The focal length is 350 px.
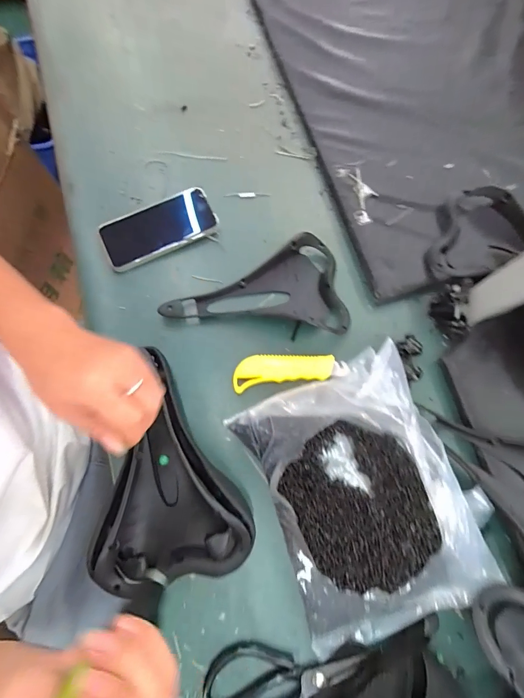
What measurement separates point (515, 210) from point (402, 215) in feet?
0.479

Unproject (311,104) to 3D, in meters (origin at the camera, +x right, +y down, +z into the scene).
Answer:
(0.082, -0.402, 0.570)

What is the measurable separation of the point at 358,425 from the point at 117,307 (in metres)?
0.352

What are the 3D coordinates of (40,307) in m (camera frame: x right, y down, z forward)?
(-0.213, -0.040, 0.332)

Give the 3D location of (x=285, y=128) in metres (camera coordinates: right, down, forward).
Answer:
(0.038, -0.361, 0.566)

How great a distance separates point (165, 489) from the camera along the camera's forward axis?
38.7cm

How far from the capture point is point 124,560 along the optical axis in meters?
0.348

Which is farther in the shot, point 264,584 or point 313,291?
point 313,291

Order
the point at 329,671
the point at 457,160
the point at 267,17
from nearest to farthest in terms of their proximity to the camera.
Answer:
1. the point at 329,671
2. the point at 457,160
3. the point at 267,17

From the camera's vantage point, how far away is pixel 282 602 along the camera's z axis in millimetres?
390

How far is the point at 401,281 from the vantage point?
0.477 metres

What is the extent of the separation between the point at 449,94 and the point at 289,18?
0.311 metres

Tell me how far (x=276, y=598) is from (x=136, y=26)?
37.98 inches

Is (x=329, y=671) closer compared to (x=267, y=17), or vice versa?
(x=329, y=671)

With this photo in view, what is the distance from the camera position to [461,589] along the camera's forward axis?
0.370 meters

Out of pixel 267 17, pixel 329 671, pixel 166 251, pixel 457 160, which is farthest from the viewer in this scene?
pixel 267 17

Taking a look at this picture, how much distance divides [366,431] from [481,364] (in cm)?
18.0

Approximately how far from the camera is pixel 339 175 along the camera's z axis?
0.523 m

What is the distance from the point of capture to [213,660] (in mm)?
368

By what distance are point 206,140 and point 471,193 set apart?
0.405m

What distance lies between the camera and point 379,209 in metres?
0.508

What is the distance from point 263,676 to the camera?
36.5cm

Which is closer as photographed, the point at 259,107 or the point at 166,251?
the point at 166,251
